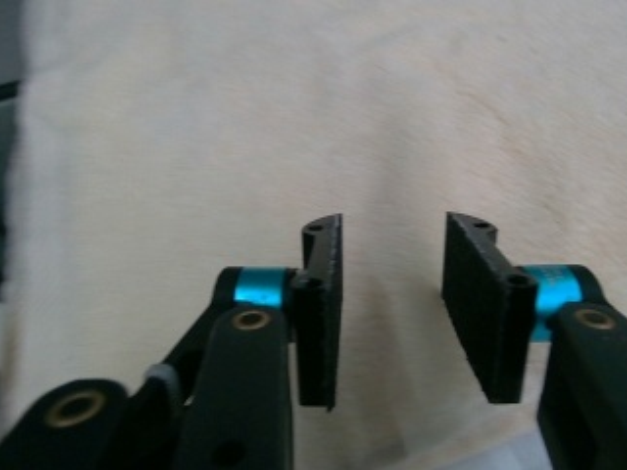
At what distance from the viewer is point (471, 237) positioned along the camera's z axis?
0.086 meters

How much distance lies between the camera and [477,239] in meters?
0.086

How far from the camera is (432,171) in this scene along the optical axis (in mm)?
164

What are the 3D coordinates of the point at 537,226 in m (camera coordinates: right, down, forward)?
(0.079, -0.003, 0.143)

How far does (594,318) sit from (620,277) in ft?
0.280

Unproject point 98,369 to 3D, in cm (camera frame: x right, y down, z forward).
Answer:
(-6.9, 4.4, 14.5)

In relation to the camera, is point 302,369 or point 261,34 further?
point 261,34

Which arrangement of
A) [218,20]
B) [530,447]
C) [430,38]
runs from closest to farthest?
[530,447] → [430,38] → [218,20]

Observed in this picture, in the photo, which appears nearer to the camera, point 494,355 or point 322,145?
point 494,355

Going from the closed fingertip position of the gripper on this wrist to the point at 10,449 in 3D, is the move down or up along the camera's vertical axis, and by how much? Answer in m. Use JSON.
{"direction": "down", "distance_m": 0.018}

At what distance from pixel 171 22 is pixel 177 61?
0.125 ft

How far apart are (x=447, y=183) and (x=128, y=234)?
4.87 inches

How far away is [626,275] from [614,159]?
0.171 feet

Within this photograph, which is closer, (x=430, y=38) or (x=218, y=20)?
(x=430, y=38)

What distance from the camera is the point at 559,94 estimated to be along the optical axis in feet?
0.583

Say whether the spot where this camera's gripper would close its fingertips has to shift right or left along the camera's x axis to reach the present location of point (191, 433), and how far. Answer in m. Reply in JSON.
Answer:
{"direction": "left", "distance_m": 0.032}

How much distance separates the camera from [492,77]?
18.9 cm

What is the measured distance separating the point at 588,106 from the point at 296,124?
0.126m

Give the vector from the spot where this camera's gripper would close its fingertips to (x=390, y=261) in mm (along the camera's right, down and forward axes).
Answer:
(8, 3, 34)

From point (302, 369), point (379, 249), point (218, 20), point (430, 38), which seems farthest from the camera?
point (218, 20)

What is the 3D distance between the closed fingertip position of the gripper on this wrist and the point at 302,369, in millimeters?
44

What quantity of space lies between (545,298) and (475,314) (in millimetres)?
16

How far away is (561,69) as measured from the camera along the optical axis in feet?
0.612

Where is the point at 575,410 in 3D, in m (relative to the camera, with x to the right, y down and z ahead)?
(0.038, 0.026, 0.059)

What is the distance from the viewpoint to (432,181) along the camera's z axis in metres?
0.161

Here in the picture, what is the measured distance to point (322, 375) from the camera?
0.252ft

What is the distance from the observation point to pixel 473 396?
0.117m
